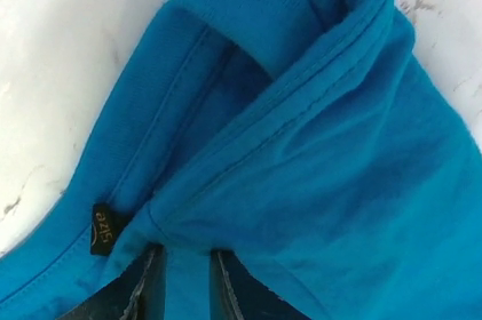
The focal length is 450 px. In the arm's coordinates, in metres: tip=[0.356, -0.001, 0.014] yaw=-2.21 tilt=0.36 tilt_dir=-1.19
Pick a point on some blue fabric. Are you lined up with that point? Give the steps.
Blue fabric: at (273, 128)
Spot straight below the gripper: (184, 249)
Error right in the picture ≈ 0.021 m
Error up in the picture ≈ 0.047 m
Picture right, in the arm's axes = (cos(yaw), sin(yaw)) = (cos(-2.21), sin(-2.21)) = (-0.597, -0.803)
Picture up, in the arm's axes = (-sin(yaw), cos(yaw)) = (0.803, -0.597)
Move = error right × picture right + error up × picture up = 0.021 × (-0.597, -0.803) + 0.047 × (0.803, -0.597) = (0.025, -0.045) m
Target = tip + move = (0.356, -0.001) + (0.025, -0.045) = (0.381, -0.046) m
Length of the move = √(0.025² + (-0.045)²) = 0.051 m
Lined up (within 0.02 m)? 0.051 ≥ 0.02, so no
